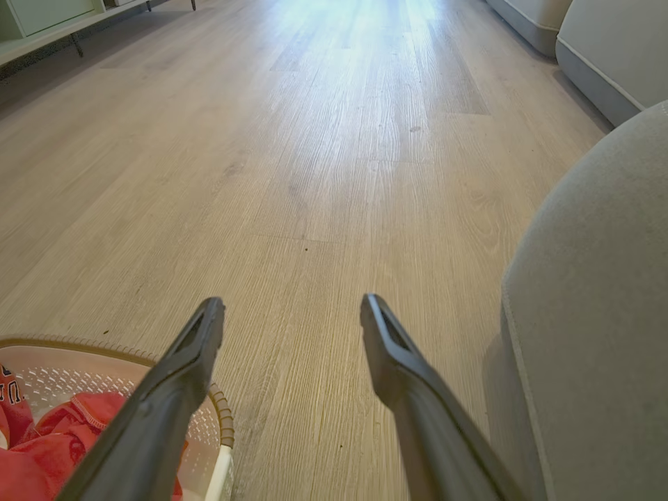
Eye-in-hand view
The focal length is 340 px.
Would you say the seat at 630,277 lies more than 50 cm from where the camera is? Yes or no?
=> no
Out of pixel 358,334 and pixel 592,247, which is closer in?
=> pixel 592,247
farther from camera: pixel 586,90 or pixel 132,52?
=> pixel 132,52
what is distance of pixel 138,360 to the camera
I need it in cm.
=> 29 cm
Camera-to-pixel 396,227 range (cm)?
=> 67 cm
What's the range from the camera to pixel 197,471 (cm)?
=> 32 cm
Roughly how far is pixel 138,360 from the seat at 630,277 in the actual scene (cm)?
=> 38 cm
